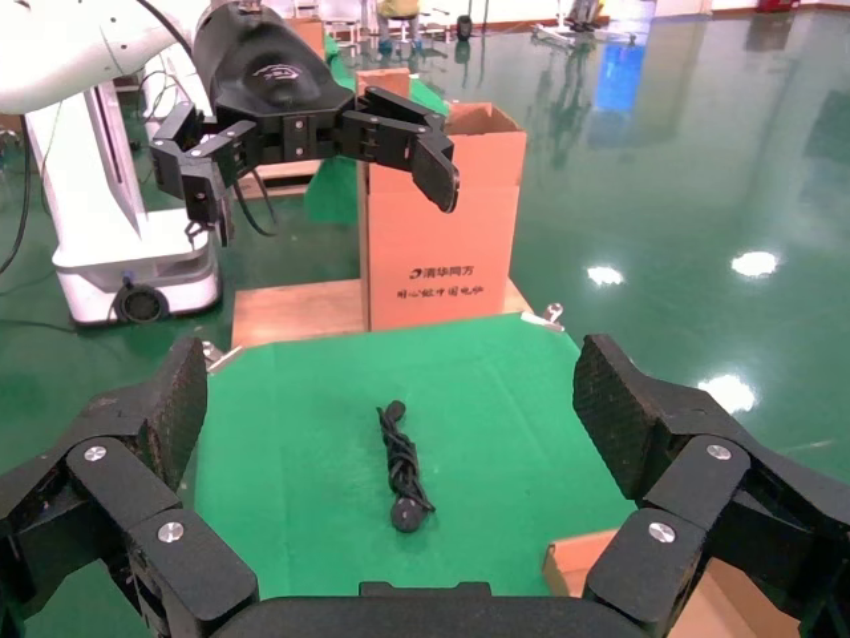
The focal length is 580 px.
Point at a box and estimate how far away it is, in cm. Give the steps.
Location: (433, 251)
Edges: (361, 216), (515, 216)
Size in the image = 515 - 361 = 154 px
Actual size ≈ 38.7 cm
Distance = focal length * actual size / size in the image = 580 * 38.7 / 154 = 145.8 cm
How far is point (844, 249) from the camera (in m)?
2.183
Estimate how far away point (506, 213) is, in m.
1.439
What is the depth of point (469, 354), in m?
0.893
